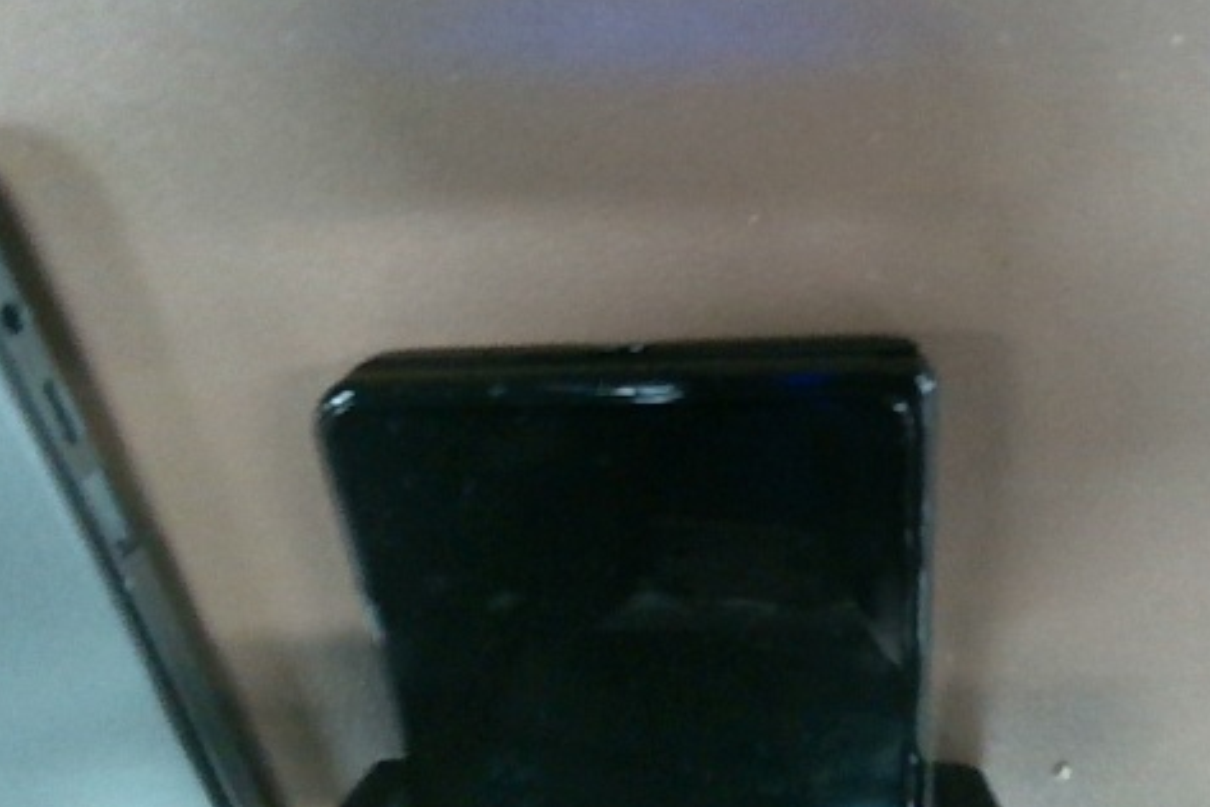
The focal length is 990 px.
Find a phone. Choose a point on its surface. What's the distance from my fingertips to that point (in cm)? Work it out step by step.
Where the fingertips would meet: at (689, 800), depth ≈ 16.4 cm
Phone: at (642, 563), depth ≈ 11.8 cm
Ahead = object depth − fingertip depth = 11.8 − 16.4 = -4.6 cm
Right of the fingertips ≈ -0.3 cm
Down from the fingertips ≈ -4.5 cm
Distance = √(ahead² + right² + down²) = √((-4.6)² + (-0.3)² + (-4.5)²) = 6.4 cm
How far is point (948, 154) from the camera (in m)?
0.104
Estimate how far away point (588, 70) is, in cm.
10.2
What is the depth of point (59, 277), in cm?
11.7
